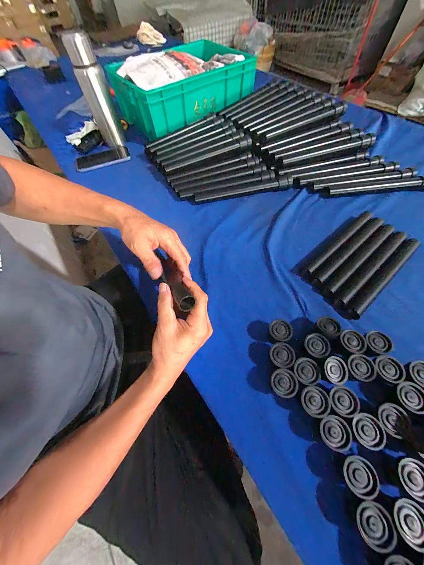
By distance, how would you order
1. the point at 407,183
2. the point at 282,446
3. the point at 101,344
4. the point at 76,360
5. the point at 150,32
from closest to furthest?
1. the point at 282,446
2. the point at 76,360
3. the point at 101,344
4. the point at 407,183
5. the point at 150,32

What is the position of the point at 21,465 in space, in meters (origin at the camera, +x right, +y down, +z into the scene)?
(-0.194, 0.186, 0.209)

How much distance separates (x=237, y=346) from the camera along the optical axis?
0.341m

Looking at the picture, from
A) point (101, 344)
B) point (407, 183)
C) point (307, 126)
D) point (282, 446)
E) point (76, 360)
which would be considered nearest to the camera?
point (282, 446)

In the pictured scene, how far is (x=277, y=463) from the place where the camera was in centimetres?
25.3

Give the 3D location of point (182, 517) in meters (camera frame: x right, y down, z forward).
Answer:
(-0.048, 0.375, 0.328)

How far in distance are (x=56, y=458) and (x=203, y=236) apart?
424 mm

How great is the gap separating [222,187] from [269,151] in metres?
0.170

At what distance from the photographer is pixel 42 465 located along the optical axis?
24.2 centimetres

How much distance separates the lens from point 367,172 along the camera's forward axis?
51.1 cm

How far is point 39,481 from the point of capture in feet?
0.758

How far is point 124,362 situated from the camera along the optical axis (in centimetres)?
38.7

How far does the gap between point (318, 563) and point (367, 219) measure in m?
0.533

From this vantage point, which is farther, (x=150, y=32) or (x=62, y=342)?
(x=150, y=32)

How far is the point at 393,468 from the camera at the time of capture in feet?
0.818

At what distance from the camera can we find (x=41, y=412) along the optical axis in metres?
0.242

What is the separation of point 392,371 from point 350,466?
0.132 meters

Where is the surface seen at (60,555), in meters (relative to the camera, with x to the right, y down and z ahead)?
(-0.481, 0.869, 0.656)

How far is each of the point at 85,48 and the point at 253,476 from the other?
0.897 m

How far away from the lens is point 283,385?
277 mm

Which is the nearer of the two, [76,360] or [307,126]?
[76,360]

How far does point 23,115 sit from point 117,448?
4.544ft

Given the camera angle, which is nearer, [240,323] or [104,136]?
[240,323]
